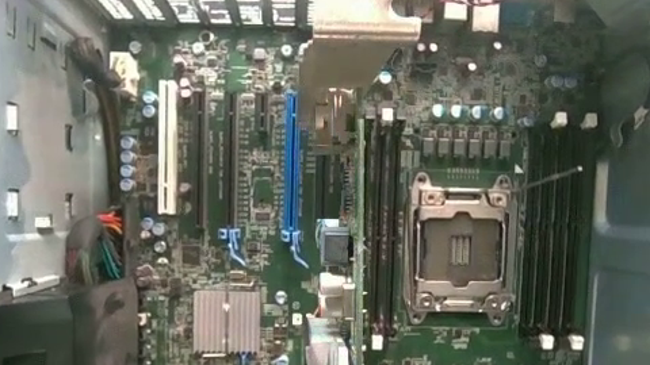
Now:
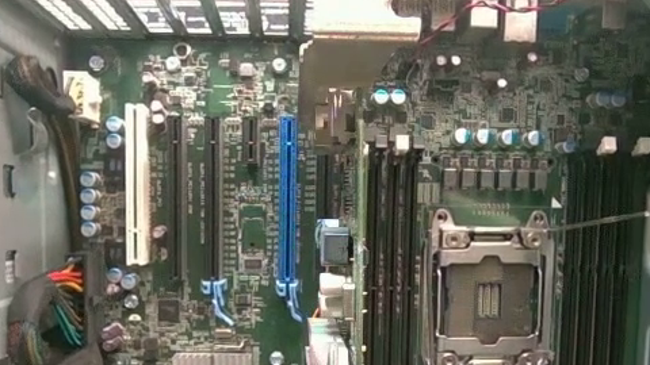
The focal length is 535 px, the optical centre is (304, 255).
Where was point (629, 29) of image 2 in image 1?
[579, 22]
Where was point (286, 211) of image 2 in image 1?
[290, 172]
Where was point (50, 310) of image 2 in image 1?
[98, 245]
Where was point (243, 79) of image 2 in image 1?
[256, 61]
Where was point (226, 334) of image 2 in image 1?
[239, 275]
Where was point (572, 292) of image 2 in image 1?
[531, 244]
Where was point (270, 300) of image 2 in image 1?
[276, 247]
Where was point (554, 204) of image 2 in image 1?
[517, 170]
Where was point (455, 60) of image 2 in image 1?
[433, 47]
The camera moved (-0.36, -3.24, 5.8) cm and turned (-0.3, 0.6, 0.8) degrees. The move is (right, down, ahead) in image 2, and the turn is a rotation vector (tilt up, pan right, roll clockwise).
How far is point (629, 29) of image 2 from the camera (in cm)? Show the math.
Same point in image 1: (579, 22)
Lens distortion: small
With the camera's turn undone = (579, 22) rotated by (0.3, -0.6, -0.8) degrees = (569, 16)
Disparity in x = 569 − 629 = -60 px
Pixels from centre = 569 − 304 = 265 px
Depth = (focal length × move right − pixels from centre × move ahead) / disparity = (535 × (-0.36) − 265 × 5.8) / (-60) = (-192.6 − 1537) / (-60) = -1729.6 / (-60) = 28.8 cm
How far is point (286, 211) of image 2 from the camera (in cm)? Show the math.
Same point in image 1: (290, 172)
Lens distortion: small
With the camera's turn undone = (290, 172) rotated by (0.3, -0.6, -0.8) degrees = (283, 169)
Disparity in y = 169 − 211 = -42 px
Pixels from centre = 169 − 255 = -86 px
Depth = (focal length × move down − pixels from centre × move ahead) / disparity = (535 × (-3.24) − (-86) × 5.8) / (-42) = (-1733.4 − (-498.8)) / (-42) = -1234.6 / (-42) = 29.4 cm
